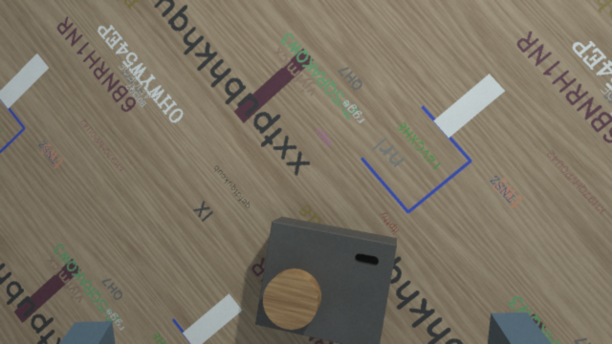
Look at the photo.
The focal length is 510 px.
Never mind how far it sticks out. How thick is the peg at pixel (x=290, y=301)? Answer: Approx. 3.2 cm
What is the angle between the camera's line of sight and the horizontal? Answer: Approx. 80 degrees
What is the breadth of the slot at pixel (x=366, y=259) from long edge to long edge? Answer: Approx. 0.6 cm
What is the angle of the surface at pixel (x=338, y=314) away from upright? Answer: Approx. 90 degrees
